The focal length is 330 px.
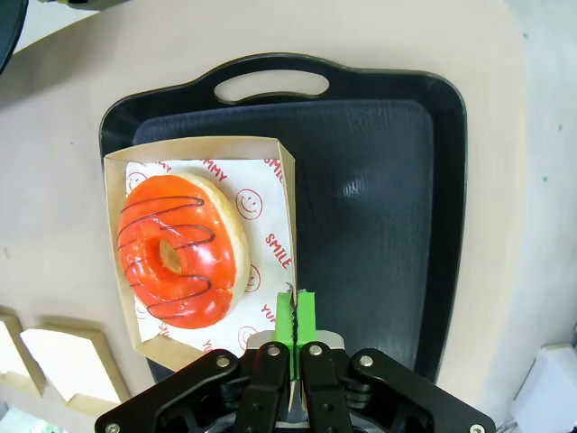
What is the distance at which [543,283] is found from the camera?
1.17 metres

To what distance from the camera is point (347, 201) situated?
25.8cm

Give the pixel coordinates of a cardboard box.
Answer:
[194,152]

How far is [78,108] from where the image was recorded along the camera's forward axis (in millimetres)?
253

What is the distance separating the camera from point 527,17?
19.9 cm

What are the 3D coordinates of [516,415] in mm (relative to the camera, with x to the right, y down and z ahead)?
(1337, 1125, 1353)

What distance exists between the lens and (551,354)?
1.21 metres

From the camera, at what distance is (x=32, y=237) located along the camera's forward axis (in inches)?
11.67

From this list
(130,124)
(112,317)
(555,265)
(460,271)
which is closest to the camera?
(130,124)

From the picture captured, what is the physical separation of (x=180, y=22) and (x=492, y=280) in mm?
369

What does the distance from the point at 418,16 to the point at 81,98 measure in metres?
0.31

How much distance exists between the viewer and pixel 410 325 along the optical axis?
11.26 inches

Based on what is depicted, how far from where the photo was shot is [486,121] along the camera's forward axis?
23.3cm

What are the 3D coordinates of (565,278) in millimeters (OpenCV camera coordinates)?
(1333, 257, 1157)

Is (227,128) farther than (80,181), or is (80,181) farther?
(80,181)

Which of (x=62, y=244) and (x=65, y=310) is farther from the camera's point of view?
(x=65, y=310)

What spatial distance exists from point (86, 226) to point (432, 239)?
1.077 feet

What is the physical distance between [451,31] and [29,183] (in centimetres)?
44.3
